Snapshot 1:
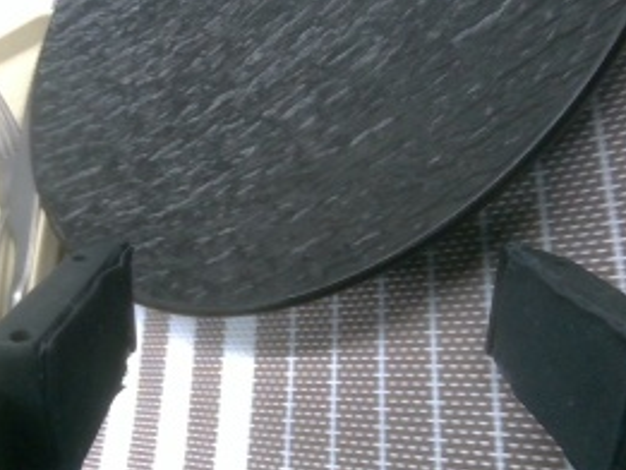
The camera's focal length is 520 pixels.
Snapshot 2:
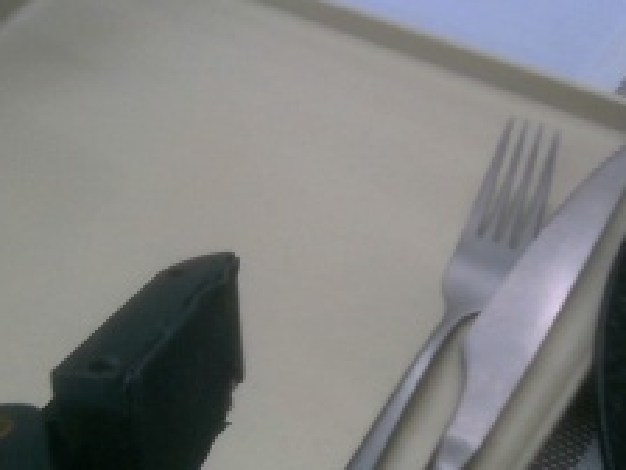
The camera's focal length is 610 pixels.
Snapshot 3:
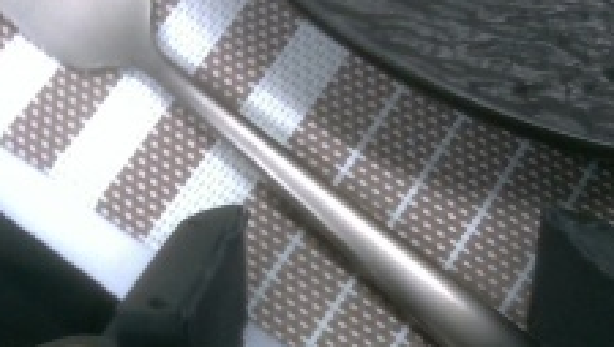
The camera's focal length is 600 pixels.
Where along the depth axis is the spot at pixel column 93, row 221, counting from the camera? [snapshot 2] 26.7 cm
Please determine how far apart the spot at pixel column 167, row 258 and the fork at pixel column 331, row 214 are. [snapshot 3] 3.9 cm
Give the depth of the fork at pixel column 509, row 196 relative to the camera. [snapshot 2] 20.7 cm
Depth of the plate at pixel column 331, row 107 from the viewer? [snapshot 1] 14.6 cm
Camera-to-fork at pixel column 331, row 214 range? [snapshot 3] 10.9 cm
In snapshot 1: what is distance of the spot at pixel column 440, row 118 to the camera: 12.5 cm
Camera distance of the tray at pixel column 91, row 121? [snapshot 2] 30.4 cm
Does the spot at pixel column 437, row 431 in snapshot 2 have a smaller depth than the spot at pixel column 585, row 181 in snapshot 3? No
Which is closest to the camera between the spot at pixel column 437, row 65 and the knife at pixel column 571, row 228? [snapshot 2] The knife at pixel column 571, row 228
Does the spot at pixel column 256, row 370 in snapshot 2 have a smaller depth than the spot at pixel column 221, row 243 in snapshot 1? No
